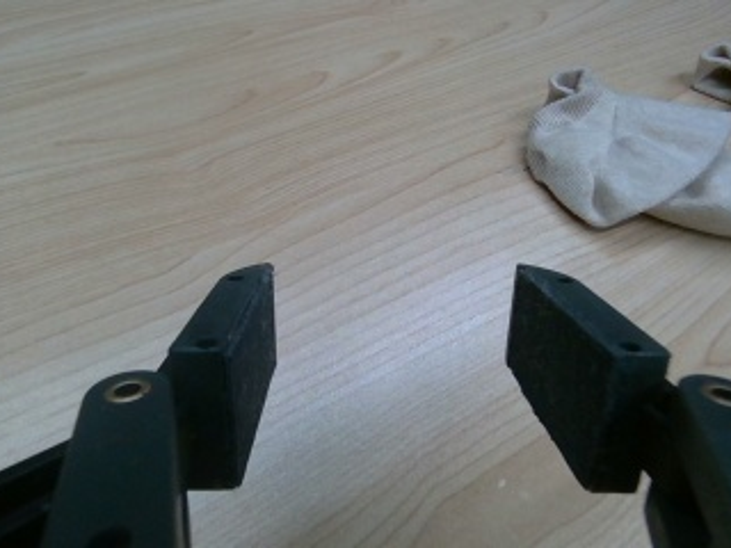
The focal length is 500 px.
Work out how far the point at column 704, row 387 is from the camera's viewpoint. Measure in m. Answer in a sentence.
The distance between the lens and the point at column 704, row 387 is 0.067 metres.
The point at column 323, row 215 is how far from the point at column 704, row 387, in m? Answer in a sentence.
As the crow flies, the point at column 704, row 387 to the point at column 323, row 215 is 0.159 metres.
Depth to the point at column 85, row 87, please. Measure in m. Answer in a sentence.
The photo places the point at column 85, row 87 at a depth of 0.256 metres.
Give me the range from the camera to the point at column 103, row 240. Measure in m. Answer in a sentence.
From where the picture was taken, the point at column 103, row 240 is about 0.193 metres away.
Tell me the distance from the viewpoint to the point at column 352, row 135. Measure in m. Answer in a sentence.
The point at column 352, row 135 sits 0.242 metres from the camera.
Distance of the point at column 597, row 288 from camera < 0.39 metres?
Yes.
